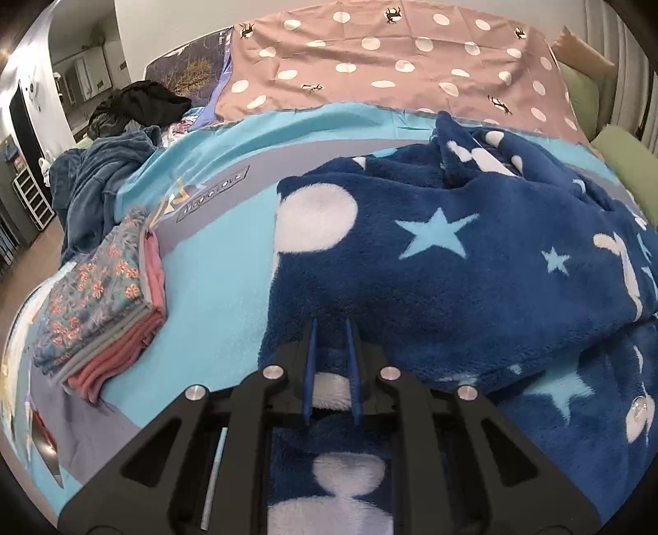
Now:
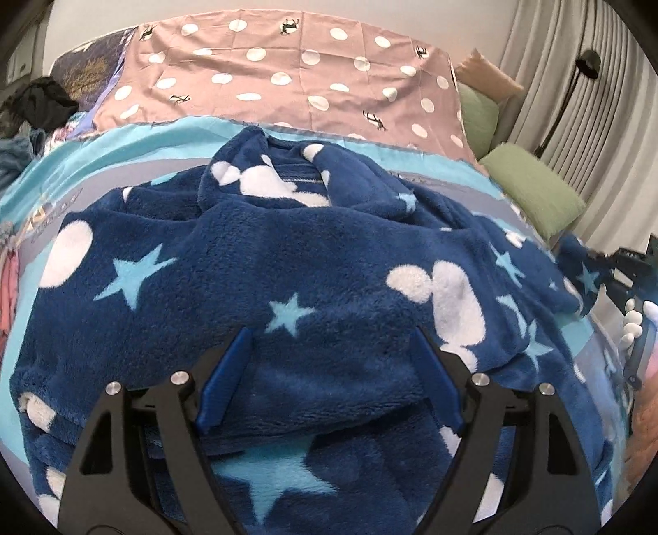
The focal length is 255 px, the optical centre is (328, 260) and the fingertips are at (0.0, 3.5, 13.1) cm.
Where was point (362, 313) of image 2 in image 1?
[595, 259]
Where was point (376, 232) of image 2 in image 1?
[578, 207]
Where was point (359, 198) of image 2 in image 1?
[551, 180]
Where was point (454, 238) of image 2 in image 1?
[613, 217]
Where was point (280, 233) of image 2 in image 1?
[535, 201]
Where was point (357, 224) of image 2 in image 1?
[568, 200]
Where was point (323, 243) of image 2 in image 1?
[557, 212]
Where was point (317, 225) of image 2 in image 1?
[551, 197]
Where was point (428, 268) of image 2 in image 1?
[612, 236]
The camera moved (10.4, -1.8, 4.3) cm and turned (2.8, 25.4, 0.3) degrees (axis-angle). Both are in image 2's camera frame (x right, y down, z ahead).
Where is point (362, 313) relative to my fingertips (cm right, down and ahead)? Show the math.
Match in image 1: (595, 259)
Lens distortion: too large to triangulate
Estimated depth ≈ 12.4 cm
Right of the camera = (x − centre x) × depth / focal length = (362 − 328) × 12.4 / 255 = 1.7 cm
Down from the camera = (y − centre y) × depth / focal length = (313 − 260) × 12.4 / 255 = 2.6 cm
Offset = (right, down, depth) − fingertips = (1.7, 2.6, 12.4) − (0.0, 3.5, 13.1) = (1.7, -0.9, -0.7) cm
Between the fingers? maybe
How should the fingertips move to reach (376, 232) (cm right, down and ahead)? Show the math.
Match in image 1: (578, 207)
Lens distortion: too large to triangulate
Estimated depth ≈ 16.3 cm
Right of the camera = (x − centre x) × depth / focal length = (376 − 328) × 16.3 / 255 = 3.1 cm
Down from the camera = (y − centre y) × depth / focal length = (232 − 260) × 16.3 / 255 = -1.8 cm
Offset = (right, down, depth) − fingertips = (3.1, -1.8, 16.3) − (0.0, 3.5, 13.1) = (3.1, -5.3, 3.2) cm
Between the fingers? no
